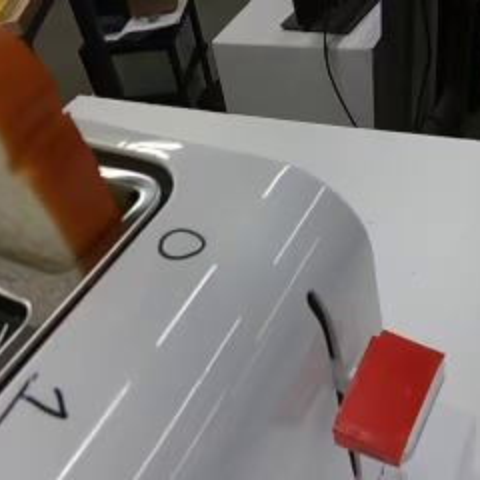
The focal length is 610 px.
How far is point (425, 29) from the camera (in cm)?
131.4
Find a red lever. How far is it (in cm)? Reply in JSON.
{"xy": [387, 397], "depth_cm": 16.1}
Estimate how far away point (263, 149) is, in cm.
57.0
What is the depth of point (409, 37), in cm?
115.0
